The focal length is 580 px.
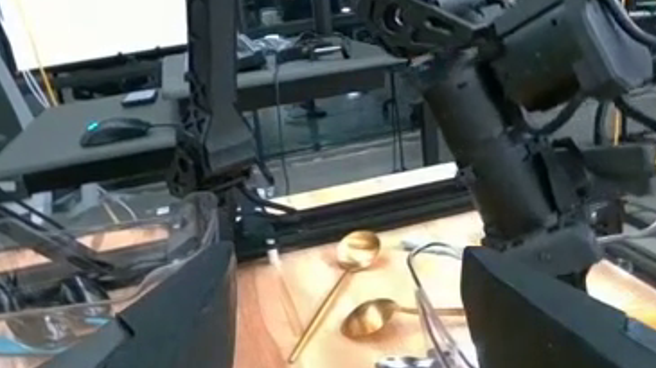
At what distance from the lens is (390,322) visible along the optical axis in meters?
0.53

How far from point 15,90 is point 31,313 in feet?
5.63

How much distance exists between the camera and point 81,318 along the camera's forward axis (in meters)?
0.51

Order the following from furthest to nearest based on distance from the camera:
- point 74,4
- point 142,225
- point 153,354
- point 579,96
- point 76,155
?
point 74,4, point 76,155, point 142,225, point 579,96, point 153,354

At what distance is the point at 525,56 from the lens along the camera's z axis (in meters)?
0.34

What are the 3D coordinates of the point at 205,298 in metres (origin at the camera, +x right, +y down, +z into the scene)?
(-0.017, 0.016, 0.079)

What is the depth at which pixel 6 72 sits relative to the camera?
6.201ft

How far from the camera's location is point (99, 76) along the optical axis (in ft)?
9.71

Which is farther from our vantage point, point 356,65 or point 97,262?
point 356,65

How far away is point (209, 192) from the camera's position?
62.7cm

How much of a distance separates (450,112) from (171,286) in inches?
12.23

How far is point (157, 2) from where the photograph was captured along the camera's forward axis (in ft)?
9.54

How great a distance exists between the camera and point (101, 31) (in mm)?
2890

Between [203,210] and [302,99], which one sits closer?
[203,210]

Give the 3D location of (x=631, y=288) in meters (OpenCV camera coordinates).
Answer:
(0.274, 0.094, 0.534)

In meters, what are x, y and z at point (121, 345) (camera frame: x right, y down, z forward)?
(-0.023, 0.018, 0.065)

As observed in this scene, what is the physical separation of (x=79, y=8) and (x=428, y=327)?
287.8cm

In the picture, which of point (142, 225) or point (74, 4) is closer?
point (142, 225)

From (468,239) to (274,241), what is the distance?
0.22 meters

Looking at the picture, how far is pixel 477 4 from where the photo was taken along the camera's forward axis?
1.248 feet

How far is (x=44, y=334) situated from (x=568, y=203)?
45.0 centimetres

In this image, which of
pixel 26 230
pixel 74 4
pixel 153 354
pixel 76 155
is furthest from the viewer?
pixel 74 4

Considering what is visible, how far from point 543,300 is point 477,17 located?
317 mm
